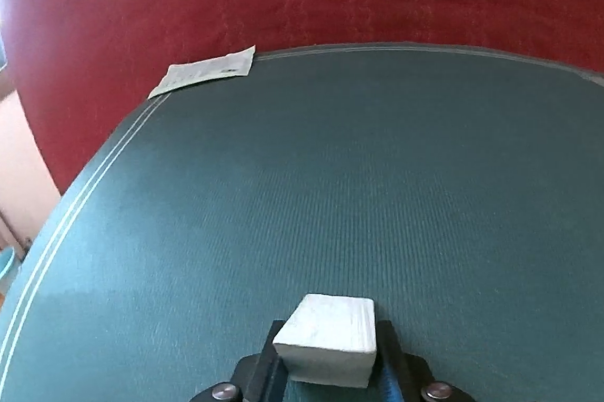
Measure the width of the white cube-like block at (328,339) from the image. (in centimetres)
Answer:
My estimate is 3 cm.
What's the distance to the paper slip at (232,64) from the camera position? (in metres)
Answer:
0.37 m or so.
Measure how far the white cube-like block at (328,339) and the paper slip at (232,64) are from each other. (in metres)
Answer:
Roughly 0.41 m.
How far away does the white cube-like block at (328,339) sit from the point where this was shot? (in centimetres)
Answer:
About 10 cm.
